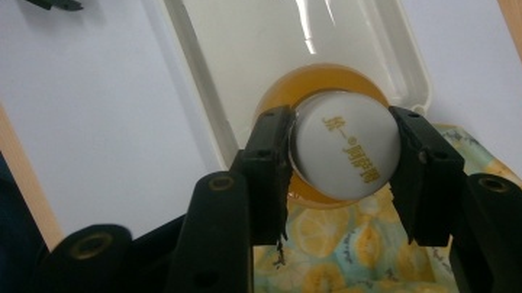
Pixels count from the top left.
the white cap seen at x=344, y=137 width across ... 33 millimetres
farther from lens, the white cap seen at x=344, y=137 or the white tray seen at x=279, y=7 ... The white tray
